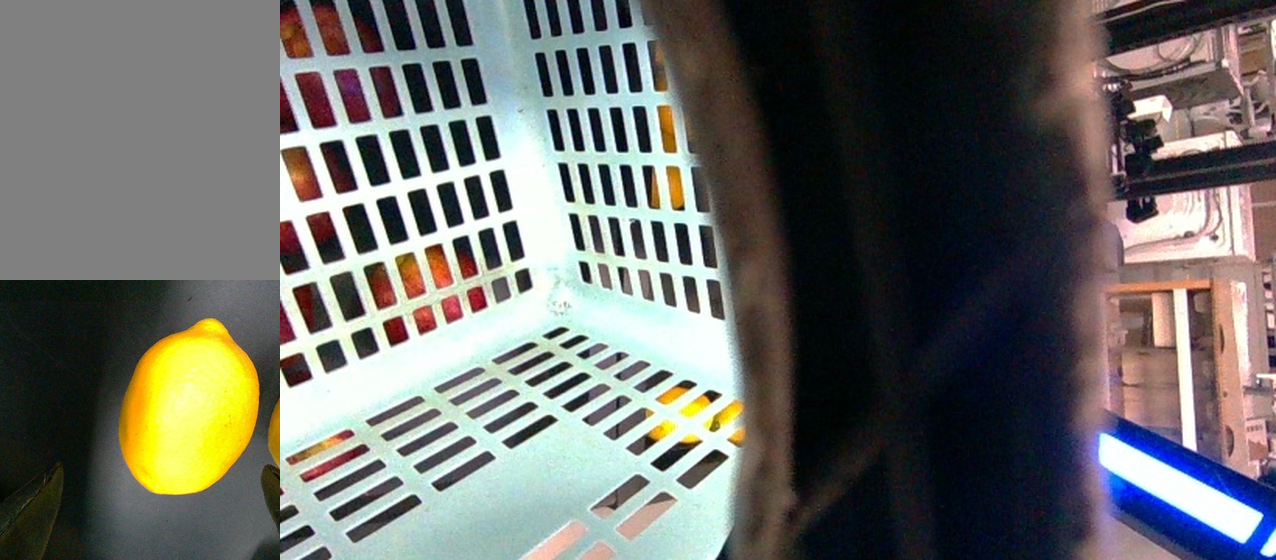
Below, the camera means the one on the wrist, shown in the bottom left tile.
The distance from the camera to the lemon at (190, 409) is nine centimetres.
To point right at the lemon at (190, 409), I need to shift one centimetre right and three centimetres up.
